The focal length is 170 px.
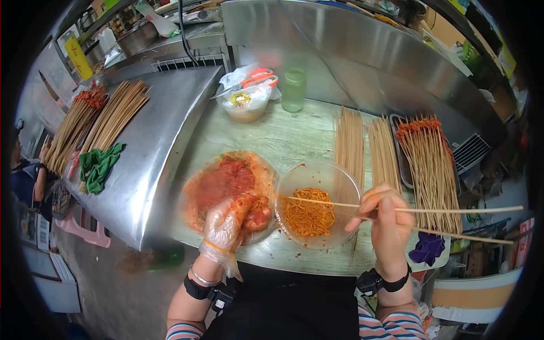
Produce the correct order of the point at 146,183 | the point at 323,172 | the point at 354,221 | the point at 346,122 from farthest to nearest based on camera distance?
1. the point at 346,122
2. the point at 323,172
3. the point at 146,183
4. the point at 354,221

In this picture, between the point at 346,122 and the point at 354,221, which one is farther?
the point at 346,122

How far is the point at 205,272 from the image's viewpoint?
0.759ft

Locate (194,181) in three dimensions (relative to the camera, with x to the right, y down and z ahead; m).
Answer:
(-0.191, 0.023, 0.379)

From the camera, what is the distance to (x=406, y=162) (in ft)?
1.580

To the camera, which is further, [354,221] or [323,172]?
[323,172]

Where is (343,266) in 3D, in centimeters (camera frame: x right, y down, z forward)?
(16.9, 23.5, 36.2)

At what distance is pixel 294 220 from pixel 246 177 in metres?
0.147

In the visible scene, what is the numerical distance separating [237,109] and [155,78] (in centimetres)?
39.4

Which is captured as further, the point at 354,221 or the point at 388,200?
the point at 354,221

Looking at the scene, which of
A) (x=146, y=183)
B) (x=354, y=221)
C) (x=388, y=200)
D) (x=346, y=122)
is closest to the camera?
(x=388, y=200)

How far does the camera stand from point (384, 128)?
0.511 m

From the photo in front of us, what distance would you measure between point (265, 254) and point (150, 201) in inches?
11.56

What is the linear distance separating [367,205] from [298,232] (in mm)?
216

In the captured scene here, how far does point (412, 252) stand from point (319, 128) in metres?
0.490

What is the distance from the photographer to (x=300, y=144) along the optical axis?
49.8 centimetres

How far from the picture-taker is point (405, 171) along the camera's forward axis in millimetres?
474

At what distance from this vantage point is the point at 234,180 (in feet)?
1.305

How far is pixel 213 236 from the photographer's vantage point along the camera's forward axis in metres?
0.235

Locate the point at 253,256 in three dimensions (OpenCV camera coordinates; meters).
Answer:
(-0.051, 0.199, 0.375)

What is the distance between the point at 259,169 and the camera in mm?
393

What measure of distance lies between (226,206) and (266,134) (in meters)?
0.303

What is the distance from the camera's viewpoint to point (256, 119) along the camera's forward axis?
51.5 centimetres
